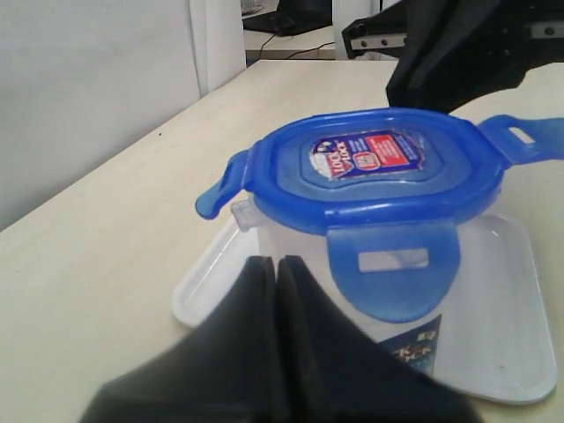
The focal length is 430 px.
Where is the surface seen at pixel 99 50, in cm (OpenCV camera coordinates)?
(-23.8, -18.5, 57.5)

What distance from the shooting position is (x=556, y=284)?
325 millimetres

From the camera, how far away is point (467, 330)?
29.6cm

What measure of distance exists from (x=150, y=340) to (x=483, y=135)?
0.870ft

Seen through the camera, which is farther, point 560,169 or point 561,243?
point 560,169

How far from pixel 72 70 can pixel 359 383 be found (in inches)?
22.70

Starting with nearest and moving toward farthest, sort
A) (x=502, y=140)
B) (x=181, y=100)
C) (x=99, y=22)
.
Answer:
(x=502, y=140), (x=99, y=22), (x=181, y=100)

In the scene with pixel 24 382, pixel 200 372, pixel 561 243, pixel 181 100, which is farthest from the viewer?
pixel 181 100

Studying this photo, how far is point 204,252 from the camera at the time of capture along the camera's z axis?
1.308 feet

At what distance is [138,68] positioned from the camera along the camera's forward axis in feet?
2.122

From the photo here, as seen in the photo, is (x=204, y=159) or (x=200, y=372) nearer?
(x=200, y=372)

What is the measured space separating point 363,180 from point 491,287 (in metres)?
0.247

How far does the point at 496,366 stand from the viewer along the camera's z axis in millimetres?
271

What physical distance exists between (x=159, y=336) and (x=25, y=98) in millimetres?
333

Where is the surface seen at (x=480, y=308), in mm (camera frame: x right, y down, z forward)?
(142, 83, 311)

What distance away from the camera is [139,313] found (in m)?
0.340

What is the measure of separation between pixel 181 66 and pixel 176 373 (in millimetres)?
736

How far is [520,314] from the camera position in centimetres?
30.2

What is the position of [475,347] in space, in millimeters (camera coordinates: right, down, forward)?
(126, 101, 284)

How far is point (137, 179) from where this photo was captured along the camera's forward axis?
0.538m

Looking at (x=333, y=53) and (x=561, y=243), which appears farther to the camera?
(x=333, y=53)

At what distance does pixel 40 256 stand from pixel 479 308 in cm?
38.8

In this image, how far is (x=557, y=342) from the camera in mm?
283
